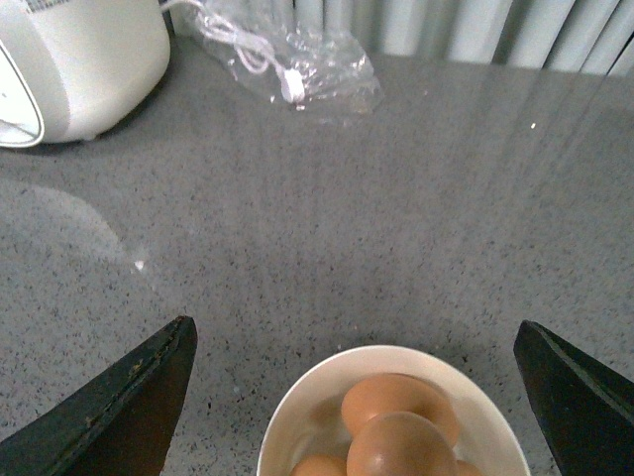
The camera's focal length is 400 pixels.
In this image, the depth of point column 286, row 203 is roughly 33 centimetres.
In this image, the depth of point column 328, row 148 is roughly 38 centimetres.
In this image, the depth of point column 180, row 253 is roughly 30 centimetres.
In this image, the depth of point column 134, row 300 is roughly 27 centimetres.
In this image, the depth of point column 234, row 412 is roughly 22 centimetres.
In this image, the depth of point column 107, row 204 is roughly 33 centimetres.
